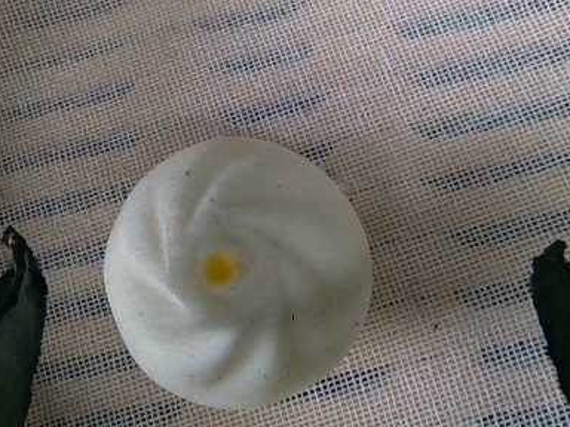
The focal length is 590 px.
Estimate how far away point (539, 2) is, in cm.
15.4
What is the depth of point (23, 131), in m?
0.162
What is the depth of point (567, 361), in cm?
8.9
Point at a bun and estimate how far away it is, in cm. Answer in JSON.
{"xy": [239, 292], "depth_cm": 10.9}
